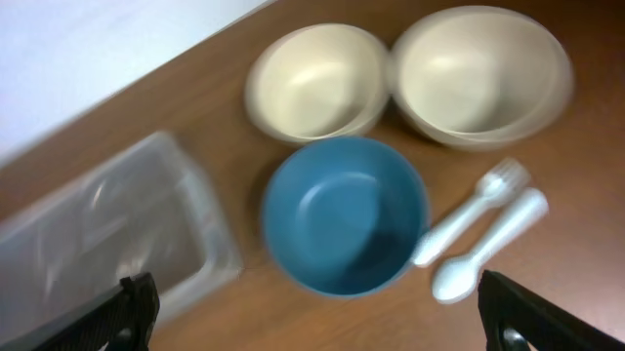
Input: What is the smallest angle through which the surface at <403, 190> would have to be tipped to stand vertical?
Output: 24 degrees
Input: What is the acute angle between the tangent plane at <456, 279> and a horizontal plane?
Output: 4 degrees
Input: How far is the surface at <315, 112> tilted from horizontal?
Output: 1 degree
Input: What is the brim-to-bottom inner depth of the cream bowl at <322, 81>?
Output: 67 mm
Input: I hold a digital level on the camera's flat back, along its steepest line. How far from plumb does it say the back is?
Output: 66 degrees
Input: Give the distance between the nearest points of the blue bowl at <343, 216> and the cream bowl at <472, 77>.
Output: 36 mm
